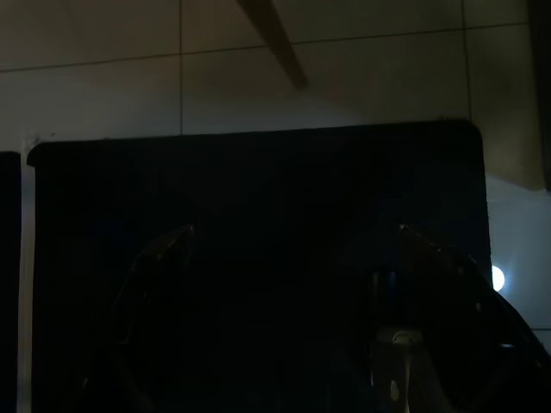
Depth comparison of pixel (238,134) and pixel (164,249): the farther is pixel (238,134).
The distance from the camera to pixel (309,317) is 25.4 inches.
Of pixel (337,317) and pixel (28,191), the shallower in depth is pixel (337,317).
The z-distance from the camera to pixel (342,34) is 27.8 inches.
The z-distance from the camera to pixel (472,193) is 24.9 inches.
